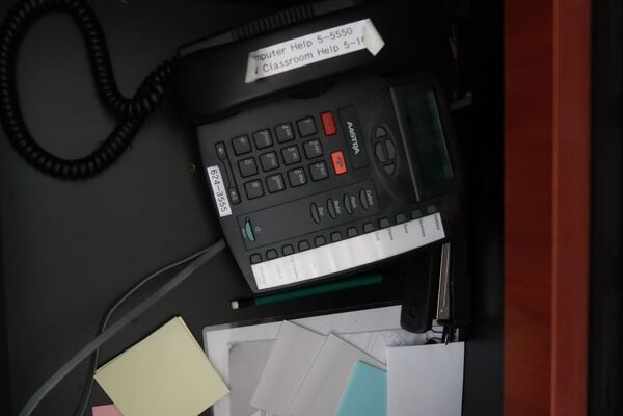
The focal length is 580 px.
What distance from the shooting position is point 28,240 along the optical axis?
23.9 inches

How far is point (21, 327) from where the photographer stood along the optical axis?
1.98 feet

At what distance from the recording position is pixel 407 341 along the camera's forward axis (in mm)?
682

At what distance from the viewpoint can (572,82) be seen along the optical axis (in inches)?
18.0

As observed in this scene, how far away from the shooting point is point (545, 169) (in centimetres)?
46

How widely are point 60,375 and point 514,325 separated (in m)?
0.44

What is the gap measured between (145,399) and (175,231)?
0.18m

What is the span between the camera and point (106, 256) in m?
0.62

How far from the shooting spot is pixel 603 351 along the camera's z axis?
1.51 ft

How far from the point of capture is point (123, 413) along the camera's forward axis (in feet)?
2.06

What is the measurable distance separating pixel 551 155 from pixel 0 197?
53 centimetres

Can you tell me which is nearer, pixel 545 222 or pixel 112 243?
pixel 545 222

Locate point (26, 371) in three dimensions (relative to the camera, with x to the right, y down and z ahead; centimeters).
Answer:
(-30, 17, 60)

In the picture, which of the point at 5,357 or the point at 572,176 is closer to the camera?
the point at 572,176

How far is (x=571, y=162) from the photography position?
46cm

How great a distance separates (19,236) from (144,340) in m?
0.17

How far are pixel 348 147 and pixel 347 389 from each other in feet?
0.92

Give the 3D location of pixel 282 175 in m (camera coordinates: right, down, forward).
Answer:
(-0.03, -0.03, 0.58)

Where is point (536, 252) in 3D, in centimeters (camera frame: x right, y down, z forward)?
(19, 4, 48)

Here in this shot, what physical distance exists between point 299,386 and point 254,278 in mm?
154
